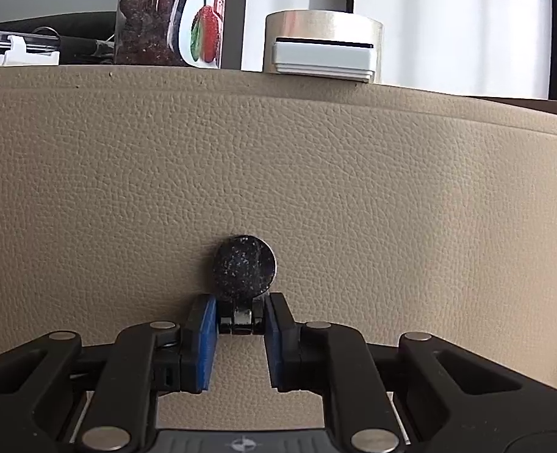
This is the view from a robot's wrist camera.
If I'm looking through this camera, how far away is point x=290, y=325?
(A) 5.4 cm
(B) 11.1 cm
(B)
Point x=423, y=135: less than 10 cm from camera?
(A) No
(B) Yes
(A)
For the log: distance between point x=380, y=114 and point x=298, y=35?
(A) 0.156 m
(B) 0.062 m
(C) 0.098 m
(A)
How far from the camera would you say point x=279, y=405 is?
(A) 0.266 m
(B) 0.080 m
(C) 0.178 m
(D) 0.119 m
(C)
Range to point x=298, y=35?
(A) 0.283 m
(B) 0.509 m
(A)
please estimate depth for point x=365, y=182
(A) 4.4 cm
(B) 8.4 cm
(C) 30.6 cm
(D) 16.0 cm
(D)
